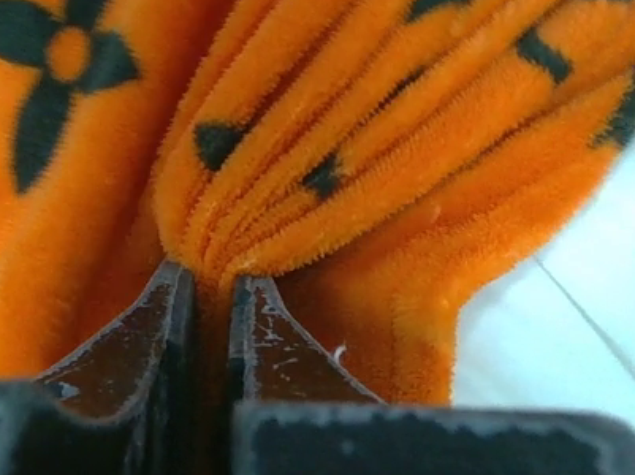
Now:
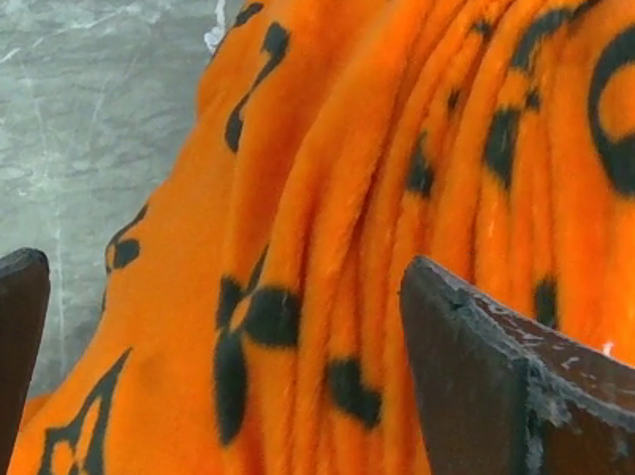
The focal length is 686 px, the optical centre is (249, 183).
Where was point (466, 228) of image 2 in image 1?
hidden
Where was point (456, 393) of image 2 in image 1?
on the gripper
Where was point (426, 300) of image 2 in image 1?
on the gripper
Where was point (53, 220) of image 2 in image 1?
out of view
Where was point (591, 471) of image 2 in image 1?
on the gripper
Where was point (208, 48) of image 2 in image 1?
out of view
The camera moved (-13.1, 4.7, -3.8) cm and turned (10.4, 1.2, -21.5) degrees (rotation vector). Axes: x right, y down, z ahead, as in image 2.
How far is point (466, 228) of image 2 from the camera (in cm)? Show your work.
Match in image 1: hidden, so can't triangulate
Depth by eye ≈ 18.0 cm
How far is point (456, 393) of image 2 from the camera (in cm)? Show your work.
Match in image 1: it moves with the camera, so can't triangulate
Depth by eye ≈ 10.8 cm
